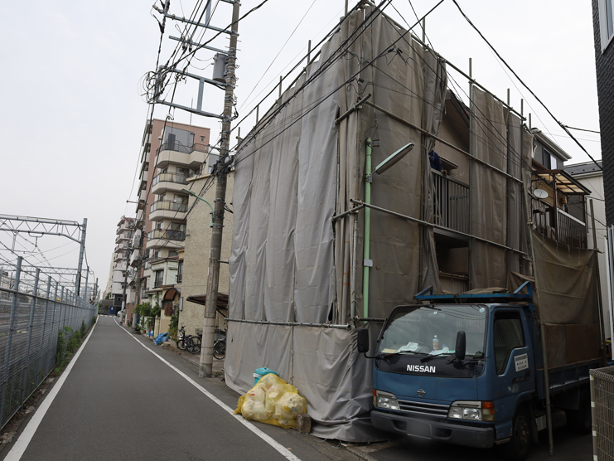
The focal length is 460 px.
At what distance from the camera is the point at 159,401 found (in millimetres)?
9649

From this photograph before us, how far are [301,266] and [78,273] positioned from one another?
24559mm

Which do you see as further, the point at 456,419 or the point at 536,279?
the point at 536,279

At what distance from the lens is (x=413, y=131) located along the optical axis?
9.17 metres

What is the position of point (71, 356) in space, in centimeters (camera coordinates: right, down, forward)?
(-908, 489, 1808)

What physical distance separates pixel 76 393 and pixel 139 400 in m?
1.75

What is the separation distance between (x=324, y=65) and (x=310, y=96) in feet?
2.99

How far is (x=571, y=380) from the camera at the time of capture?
7.46 m

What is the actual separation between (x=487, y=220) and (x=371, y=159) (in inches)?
173

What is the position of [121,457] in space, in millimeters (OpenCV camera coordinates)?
(-2363, 2892, 5933)

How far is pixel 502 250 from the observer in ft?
36.9

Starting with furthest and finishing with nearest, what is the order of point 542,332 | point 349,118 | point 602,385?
point 349,118
point 542,332
point 602,385

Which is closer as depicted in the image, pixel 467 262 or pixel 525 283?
pixel 525 283

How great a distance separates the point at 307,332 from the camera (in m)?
8.58

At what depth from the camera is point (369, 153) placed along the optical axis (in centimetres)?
811

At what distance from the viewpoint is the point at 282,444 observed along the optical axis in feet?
21.9

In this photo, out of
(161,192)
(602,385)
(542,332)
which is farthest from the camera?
(161,192)

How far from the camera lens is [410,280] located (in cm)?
839

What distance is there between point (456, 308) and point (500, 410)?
1454 mm

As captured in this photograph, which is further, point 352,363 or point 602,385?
point 352,363

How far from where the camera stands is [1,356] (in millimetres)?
6685

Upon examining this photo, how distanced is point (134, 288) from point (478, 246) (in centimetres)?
5904

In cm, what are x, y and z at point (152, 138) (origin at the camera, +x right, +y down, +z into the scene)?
(-1968, -1168, 5910)
